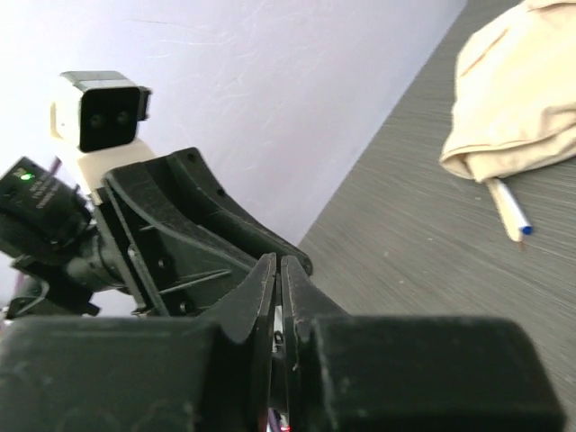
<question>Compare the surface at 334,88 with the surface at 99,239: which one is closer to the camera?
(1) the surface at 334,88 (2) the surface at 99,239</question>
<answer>2</answer>
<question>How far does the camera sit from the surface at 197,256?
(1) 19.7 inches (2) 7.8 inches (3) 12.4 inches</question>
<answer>2</answer>
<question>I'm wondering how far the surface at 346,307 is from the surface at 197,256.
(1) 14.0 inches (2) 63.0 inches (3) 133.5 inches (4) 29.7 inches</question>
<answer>1</answer>
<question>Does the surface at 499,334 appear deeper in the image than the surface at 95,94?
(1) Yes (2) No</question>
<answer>2</answer>
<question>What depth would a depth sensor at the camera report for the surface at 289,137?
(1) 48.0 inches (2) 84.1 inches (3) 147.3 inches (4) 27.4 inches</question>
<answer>4</answer>
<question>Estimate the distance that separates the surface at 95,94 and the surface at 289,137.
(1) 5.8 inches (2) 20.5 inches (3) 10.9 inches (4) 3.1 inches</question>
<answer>2</answer>
